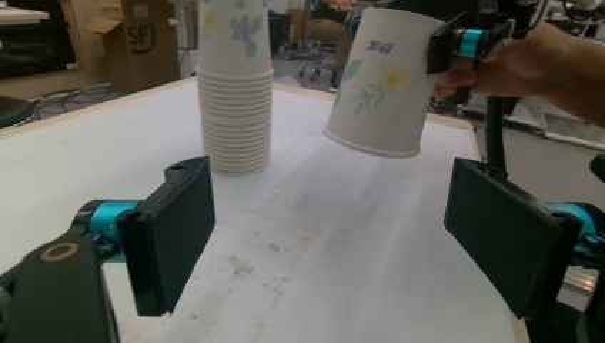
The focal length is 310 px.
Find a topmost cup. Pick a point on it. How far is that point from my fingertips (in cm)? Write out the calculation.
Where the fingertips would meet: at (328, 192), depth: about 11.4 cm
Topmost cup: at (234, 22), depth: about 25.4 cm
Ahead = object depth - fingertip depth = 25.4 - 11.4 = 14.0 cm
Right of the fingertips: about -6.5 cm
Down from the fingertips: about -13.0 cm
Straight-line distance = sqrt(ahead^2 + right^2 + down^2) = sqrt(14.0^2 + (-6.5)^2 + (-13.0)^2) = 20.2 cm
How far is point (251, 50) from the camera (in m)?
0.268
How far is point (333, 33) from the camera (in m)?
2.946
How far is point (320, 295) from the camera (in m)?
0.200
